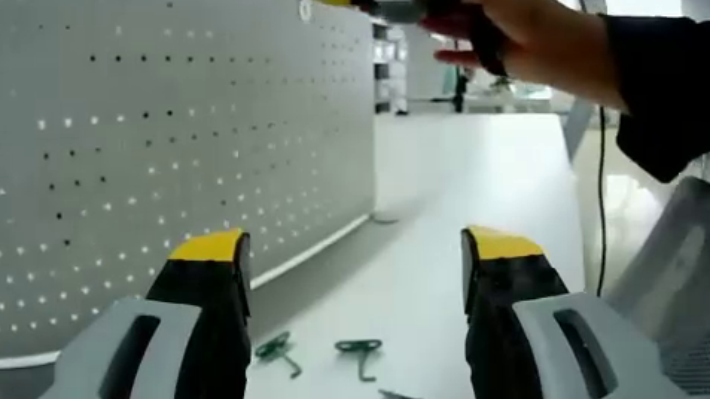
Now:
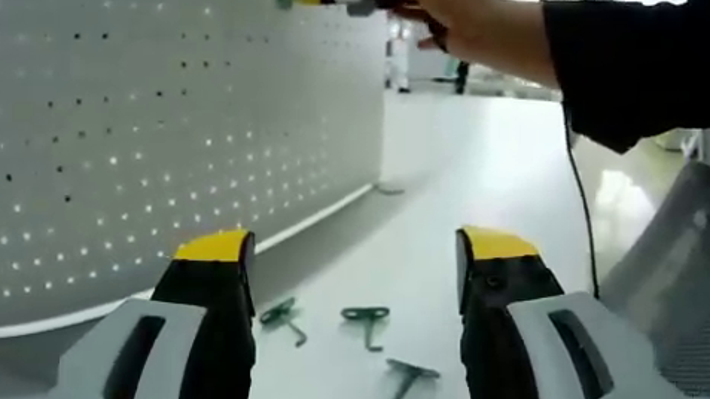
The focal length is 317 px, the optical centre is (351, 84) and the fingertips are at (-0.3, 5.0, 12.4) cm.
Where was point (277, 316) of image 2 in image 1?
[272, 349]
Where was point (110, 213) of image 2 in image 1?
[108, 255]
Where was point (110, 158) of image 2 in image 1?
[108, 204]
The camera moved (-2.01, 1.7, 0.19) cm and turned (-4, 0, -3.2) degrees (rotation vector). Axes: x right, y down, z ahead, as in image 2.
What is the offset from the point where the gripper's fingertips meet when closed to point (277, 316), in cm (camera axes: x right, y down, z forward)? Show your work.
In image 1: (272, 349)
Lens distortion: too large to triangulate
Depth ~ 22.7 cm
Right of the camera ~ -6.7 cm
Down from the camera ~ 21.1 cm
Offset = (right, down, depth) - fingertips = (-6.7, 21.1, 22.7) - (-0.3, 5.0, 12.4) = (-6.4, 16.1, 10.3) cm
Between the fingers? no
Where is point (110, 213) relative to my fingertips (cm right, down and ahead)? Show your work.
In image 1: (108, 255)
Lens distortion: too large to triangulate
Depth ~ 19.9 cm
Right of the camera ~ -20.9 cm
Down from the camera ~ 11.2 cm
Offset = (right, down, depth) - fingertips = (-20.9, 11.2, 19.9) - (-0.3, 5.0, 12.4) = (-20.6, 6.2, 7.5) cm
Between the fingers? no
